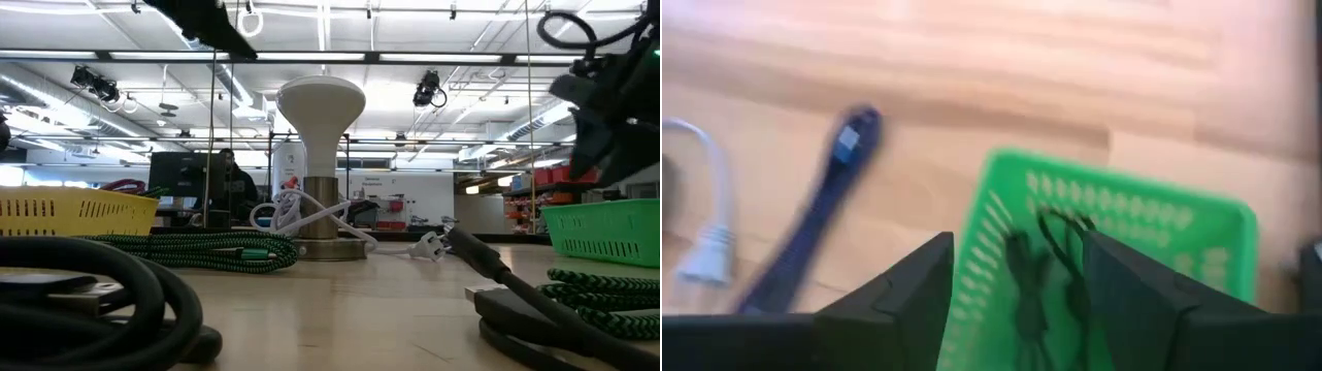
the green basket at (1158,221) sideways distance from gripper (centimetres; use signs: + is right) ... +7.1
the green basket at (1158,221) depth (centimetres) ... 16.1
